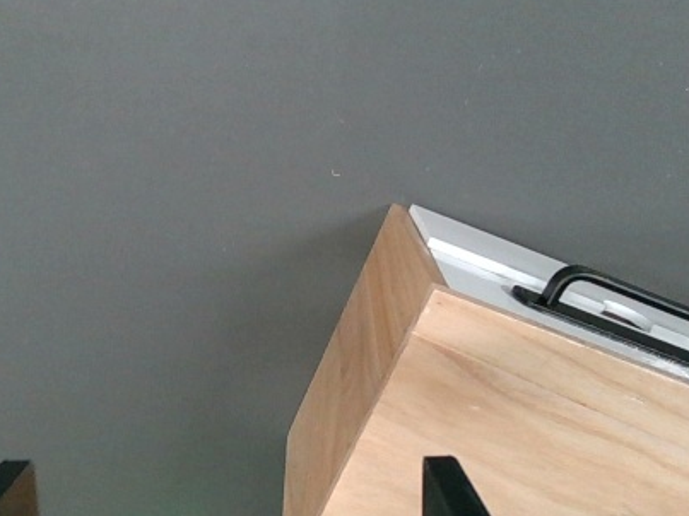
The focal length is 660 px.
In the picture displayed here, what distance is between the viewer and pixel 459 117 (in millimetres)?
571

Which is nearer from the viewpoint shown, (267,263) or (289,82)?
(289,82)

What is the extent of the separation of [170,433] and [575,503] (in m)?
0.388

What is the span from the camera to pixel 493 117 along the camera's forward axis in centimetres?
57.3

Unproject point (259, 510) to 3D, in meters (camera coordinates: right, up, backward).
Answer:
(-0.090, -0.263, -0.687)

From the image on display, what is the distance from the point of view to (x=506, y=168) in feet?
1.925

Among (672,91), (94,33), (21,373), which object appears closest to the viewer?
(94,33)

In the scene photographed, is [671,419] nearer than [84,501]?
Yes

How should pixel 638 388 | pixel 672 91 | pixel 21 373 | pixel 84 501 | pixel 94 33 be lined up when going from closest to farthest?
1. pixel 638 388
2. pixel 94 33
3. pixel 672 91
4. pixel 21 373
5. pixel 84 501

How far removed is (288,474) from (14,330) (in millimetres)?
296

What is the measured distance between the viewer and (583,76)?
1.858 feet

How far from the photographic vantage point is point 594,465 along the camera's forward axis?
0.430m

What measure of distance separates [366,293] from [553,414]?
0.188 metres

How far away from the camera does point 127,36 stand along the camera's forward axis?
53.5cm

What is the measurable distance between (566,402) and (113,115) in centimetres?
41.7

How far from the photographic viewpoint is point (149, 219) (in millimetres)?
585

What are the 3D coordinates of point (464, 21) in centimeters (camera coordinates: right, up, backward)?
(9.6, 19.2, -54.7)

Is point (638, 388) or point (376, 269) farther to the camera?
point (376, 269)

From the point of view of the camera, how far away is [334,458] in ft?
1.500

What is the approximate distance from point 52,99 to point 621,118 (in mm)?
484

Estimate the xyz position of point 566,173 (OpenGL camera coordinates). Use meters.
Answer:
(0.189, 0.073, -0.591)

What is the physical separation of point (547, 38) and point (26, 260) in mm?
497

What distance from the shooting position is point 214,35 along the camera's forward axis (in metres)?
0.539
